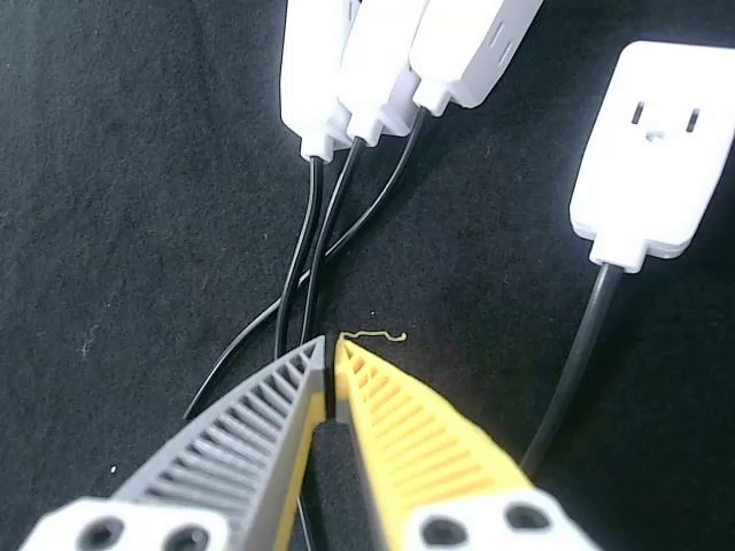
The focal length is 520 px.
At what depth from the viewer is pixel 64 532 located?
7.0 centimetres

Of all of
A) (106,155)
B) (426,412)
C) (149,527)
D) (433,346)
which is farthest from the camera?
(106,155)

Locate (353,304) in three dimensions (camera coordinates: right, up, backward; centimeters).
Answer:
(-0.1, -1.2, -17.3)

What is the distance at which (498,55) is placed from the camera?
0.162m

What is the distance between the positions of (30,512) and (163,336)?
0.090m

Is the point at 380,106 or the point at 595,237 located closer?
the point at 595,237

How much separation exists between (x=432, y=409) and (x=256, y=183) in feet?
0.423

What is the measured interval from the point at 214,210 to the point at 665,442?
0.168 meters

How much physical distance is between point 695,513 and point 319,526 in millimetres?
101

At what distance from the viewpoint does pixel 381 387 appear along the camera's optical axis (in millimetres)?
112

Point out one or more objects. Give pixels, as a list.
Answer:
- thin black cable [311,230]

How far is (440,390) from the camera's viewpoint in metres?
0.155

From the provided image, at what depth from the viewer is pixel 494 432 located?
0.147m

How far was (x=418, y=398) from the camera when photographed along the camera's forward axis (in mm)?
107

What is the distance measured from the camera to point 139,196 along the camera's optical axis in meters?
0.227

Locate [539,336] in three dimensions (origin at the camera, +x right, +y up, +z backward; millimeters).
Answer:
(52, -19, -148)

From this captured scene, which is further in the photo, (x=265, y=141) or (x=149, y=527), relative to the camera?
(x=265, y=141)

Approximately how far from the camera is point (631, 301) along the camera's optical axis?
0.463ft
